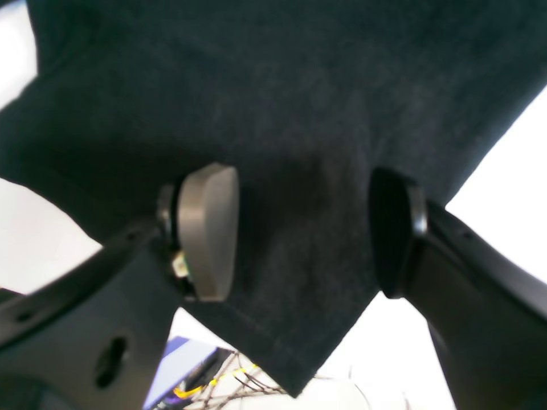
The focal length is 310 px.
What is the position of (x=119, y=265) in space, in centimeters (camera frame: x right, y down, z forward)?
(-3.4, 1.3, 7.2)

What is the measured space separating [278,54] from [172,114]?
5.1cm

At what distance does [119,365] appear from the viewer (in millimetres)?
71

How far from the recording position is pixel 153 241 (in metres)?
0.082

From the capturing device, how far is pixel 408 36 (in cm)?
10.8

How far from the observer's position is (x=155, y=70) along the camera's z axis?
13.7cm

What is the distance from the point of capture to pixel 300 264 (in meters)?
0.137

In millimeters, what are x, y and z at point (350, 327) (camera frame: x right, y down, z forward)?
(34, 54, 134)

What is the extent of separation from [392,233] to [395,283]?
0.046 feet

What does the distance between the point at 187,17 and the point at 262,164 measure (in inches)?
2.70

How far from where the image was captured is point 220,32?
12.8 cm

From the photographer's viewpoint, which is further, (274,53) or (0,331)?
(274,53)

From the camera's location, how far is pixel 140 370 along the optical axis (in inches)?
3.05

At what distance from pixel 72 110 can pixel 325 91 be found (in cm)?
11.3

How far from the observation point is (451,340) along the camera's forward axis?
68 millimetres

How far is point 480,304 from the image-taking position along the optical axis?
0.195 feet

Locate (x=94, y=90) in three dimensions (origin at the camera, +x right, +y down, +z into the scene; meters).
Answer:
(-0.078, -0.050, 0.144)

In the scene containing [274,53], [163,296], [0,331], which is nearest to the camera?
[0,331]

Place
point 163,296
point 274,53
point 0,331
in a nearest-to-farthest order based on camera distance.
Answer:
point 0,331
point 163,296
point 274,53

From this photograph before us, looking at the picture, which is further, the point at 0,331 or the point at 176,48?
the point at 176,48

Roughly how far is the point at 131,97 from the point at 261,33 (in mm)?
63

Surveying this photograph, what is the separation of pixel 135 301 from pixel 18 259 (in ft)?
0.624

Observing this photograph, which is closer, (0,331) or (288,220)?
(0,331)
